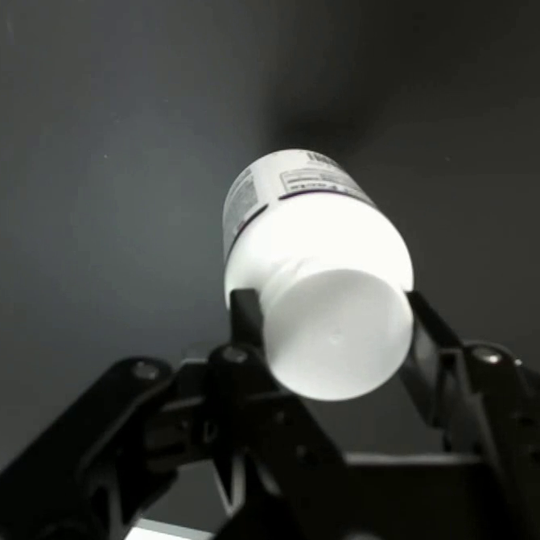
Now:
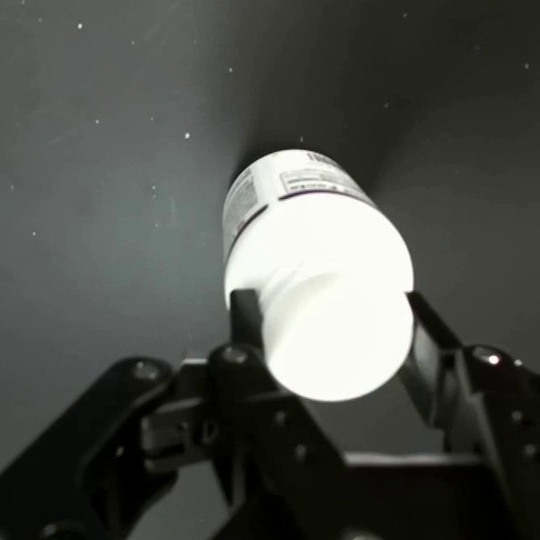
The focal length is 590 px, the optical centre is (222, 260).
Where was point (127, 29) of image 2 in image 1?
out of view
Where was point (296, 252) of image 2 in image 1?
moved
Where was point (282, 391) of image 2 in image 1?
on the gripper
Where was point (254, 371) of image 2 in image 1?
on the gripper
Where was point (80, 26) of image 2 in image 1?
out of view
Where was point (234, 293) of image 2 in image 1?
on the gripper
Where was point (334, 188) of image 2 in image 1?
moved
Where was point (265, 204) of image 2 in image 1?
moved
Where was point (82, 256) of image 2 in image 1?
out of view
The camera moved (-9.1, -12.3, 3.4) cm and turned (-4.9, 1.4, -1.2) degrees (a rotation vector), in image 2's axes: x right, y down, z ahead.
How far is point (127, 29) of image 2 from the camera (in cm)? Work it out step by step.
In image 1: out of view, so can't triangulate
Depth by eye ≈ 21.8 cm
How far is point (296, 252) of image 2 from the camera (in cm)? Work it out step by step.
In image 1: it moved, so can't triangulate
Depth by eye ≈ 16.2 cm
